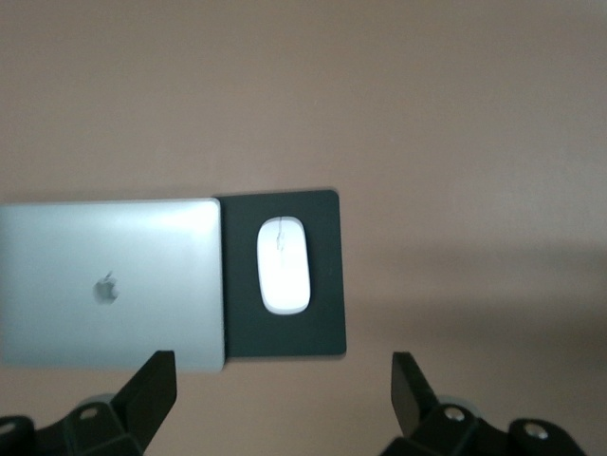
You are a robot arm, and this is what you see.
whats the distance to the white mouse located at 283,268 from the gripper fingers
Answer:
About 0.287 metres.
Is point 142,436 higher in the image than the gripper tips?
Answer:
No.
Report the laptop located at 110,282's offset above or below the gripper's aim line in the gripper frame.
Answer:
Down 0.028 metres.
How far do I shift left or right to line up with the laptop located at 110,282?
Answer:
Left 0.240 metres.
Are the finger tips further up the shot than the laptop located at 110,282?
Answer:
No.
